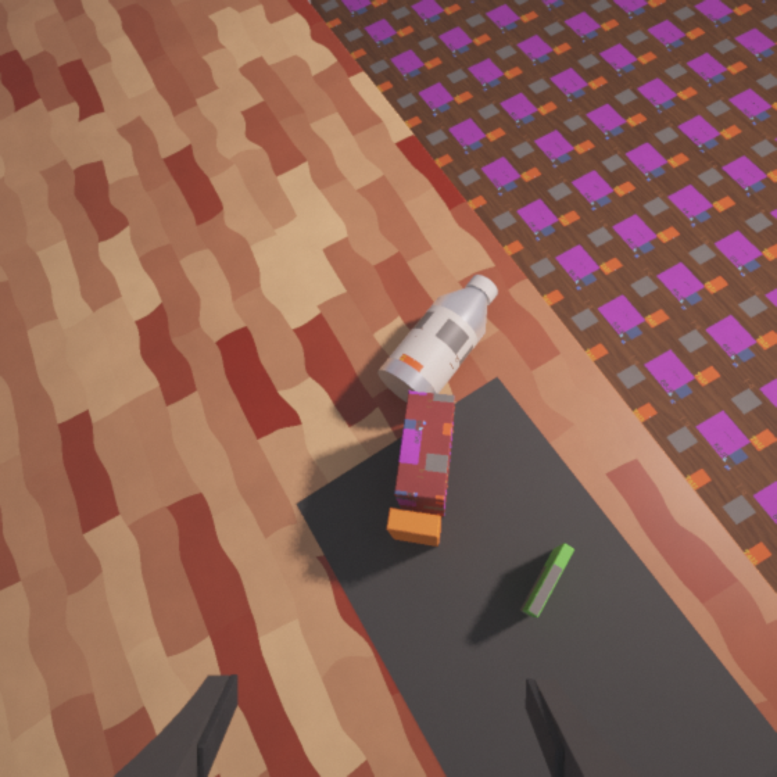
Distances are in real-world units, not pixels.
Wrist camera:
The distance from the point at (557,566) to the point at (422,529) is 0.110 meters.
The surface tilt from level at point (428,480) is 0°.
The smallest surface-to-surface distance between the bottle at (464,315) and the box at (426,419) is 0.008 meters.
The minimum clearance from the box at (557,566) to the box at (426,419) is 0.094 meters.
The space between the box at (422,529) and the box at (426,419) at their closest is 0.009 meters.
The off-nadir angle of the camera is 22°.
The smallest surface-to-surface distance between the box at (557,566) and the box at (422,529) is 0.085 meters.
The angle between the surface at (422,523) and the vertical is 90°.
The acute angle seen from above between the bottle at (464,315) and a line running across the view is 52°.
